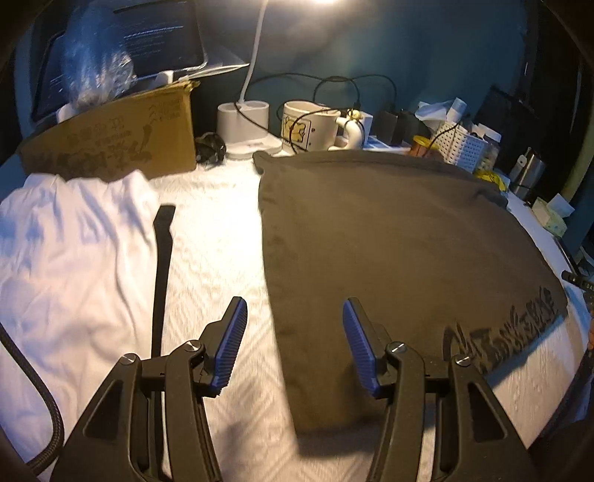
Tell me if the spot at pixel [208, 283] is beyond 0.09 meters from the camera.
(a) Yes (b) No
(a) Yes
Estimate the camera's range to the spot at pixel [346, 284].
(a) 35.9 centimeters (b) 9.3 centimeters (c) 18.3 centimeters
(c) 18.3 centimeters
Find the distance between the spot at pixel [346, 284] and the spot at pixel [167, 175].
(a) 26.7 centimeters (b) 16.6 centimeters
(a) 26.7 centimeters
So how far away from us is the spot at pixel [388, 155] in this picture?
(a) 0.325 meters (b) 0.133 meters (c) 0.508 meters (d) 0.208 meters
(a) 0.325 meters
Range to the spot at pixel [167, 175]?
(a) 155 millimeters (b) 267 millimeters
(b) 267 millimeters
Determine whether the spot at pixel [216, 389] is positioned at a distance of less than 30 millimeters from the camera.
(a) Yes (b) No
(b) No
